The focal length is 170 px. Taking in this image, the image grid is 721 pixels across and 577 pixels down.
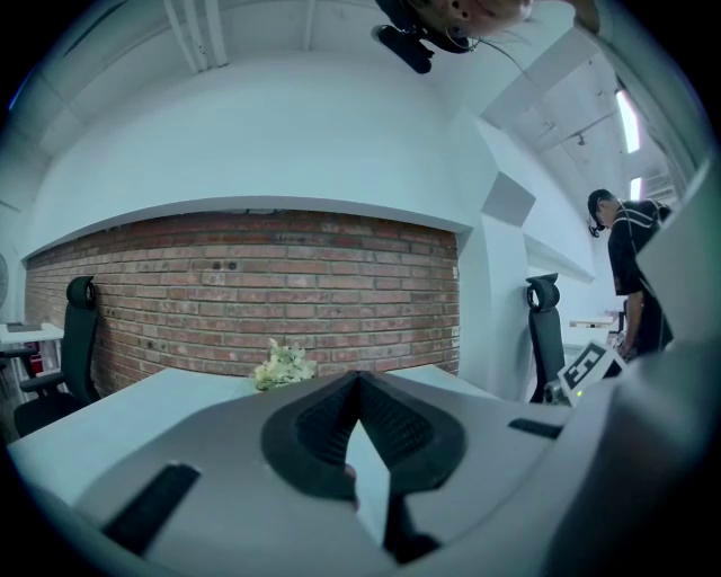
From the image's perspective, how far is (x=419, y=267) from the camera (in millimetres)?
774

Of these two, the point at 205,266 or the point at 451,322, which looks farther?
the point at 451,322

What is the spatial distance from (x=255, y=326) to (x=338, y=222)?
540 mm

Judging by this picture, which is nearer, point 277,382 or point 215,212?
point 277,382

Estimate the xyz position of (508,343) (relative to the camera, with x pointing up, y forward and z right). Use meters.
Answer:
(-0.268, 0.641, 0.718)

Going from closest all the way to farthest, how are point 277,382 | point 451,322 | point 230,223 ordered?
point 277,382 < point 230,223 < point 451,322

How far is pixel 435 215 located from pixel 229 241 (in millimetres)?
870

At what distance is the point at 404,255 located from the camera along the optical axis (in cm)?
76.0

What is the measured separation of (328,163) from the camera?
56.3 cm

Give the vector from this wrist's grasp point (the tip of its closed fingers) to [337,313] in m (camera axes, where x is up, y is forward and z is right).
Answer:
(-0.051, 0.553, -0.096)

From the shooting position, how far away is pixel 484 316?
0.67 m

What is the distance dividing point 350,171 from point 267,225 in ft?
1.31

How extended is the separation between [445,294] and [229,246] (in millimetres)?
1006

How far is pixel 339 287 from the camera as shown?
0.68 meters

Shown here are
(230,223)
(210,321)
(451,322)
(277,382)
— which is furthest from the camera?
(451,322)

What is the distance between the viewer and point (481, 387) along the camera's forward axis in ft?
2.05

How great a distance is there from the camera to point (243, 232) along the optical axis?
1.968ft

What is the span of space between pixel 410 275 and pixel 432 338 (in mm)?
321

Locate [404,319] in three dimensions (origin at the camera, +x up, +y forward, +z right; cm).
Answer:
(-14.2, 73.1, 20.1)

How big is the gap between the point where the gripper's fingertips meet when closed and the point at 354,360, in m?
0.60

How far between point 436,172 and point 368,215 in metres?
0.43

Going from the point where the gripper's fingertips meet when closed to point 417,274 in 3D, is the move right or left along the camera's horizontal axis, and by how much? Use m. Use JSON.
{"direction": "right", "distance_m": 0.262}

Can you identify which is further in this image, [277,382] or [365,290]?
[365,290]

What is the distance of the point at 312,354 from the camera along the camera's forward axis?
62.4 centimetres

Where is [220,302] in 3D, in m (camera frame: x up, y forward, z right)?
(-0.059, 0.555, -0.546)

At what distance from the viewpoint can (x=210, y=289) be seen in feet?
1.80

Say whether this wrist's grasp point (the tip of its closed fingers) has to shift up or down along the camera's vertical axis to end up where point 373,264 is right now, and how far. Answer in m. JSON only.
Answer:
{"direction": "up", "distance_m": 0.154}
